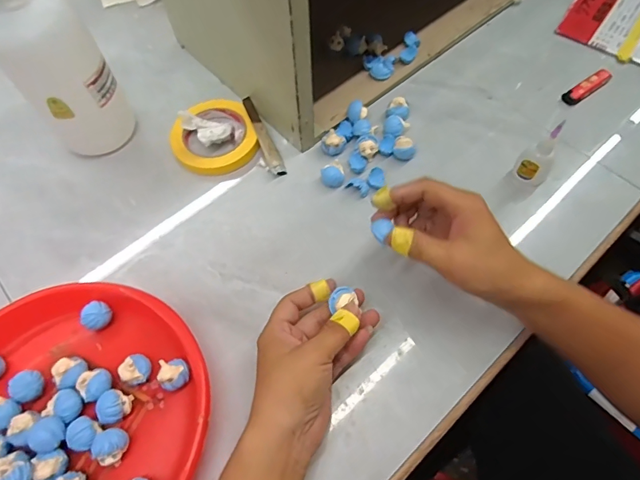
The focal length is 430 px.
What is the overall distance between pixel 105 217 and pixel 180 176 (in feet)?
0.324

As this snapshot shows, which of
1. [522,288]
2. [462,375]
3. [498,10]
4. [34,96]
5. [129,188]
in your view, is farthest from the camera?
[498,10]

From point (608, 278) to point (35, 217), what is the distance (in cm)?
83.1

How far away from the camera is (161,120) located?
560mm

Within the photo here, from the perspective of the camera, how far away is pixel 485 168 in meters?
0.518

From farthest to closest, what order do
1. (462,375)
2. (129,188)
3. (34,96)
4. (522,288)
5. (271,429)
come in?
1. (129,188)
2. (34,96)
3. (462,375)
4. (522,288)
5. (271,429)

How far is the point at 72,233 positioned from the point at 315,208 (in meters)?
0.276

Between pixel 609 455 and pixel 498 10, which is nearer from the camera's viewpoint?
pixel 609 455

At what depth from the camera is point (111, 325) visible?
42.7cm

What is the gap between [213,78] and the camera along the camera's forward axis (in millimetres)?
594

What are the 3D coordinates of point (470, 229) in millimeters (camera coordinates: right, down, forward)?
(126, -9, 358)

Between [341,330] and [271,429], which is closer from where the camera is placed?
[271,429]

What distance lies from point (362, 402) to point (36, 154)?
0.492 metres

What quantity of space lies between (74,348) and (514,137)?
0.547m

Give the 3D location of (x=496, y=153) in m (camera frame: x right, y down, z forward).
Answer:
(0.215, -0.105, 0.519)

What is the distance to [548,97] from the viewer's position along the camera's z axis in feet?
1.850

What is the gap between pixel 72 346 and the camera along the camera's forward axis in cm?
41.8

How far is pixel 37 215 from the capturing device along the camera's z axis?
496 mm

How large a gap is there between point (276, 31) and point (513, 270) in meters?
0.301

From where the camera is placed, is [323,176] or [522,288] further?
[323,176]

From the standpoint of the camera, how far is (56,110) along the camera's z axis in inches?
17.90

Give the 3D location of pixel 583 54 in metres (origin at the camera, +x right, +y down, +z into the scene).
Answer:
(0.362, -0.254, 0.587)

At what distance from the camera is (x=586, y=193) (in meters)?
0.478
